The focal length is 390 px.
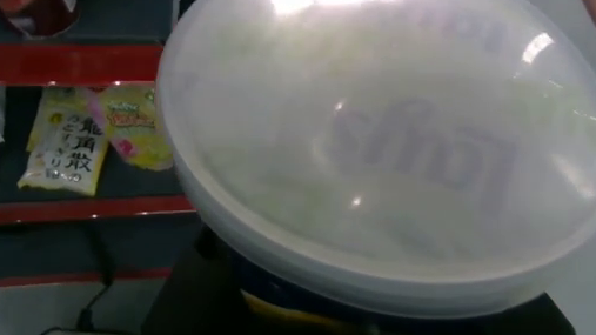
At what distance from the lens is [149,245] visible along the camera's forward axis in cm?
107.1

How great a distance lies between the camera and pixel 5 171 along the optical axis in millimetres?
706

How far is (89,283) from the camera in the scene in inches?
41.87

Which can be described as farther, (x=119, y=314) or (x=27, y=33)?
(x=119, y=314)

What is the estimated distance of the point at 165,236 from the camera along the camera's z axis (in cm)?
108.3

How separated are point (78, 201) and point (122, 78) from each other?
434 mm

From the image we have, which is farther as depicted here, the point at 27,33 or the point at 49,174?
the point at 49,174

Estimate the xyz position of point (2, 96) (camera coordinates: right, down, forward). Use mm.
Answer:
(-577, -138, 749)

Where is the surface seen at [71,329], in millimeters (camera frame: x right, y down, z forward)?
(-600, 429, 1025)

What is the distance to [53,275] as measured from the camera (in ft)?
3.350

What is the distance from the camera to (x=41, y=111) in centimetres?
73.6

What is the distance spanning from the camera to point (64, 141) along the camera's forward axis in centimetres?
71.8

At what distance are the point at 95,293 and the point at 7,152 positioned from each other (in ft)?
1.657

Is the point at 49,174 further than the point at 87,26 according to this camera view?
Yes

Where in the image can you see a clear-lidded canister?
(386, 124)

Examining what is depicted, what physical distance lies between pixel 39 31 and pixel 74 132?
17.42 inches

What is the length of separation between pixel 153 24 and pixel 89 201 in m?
0.471

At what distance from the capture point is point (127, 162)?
0.739m
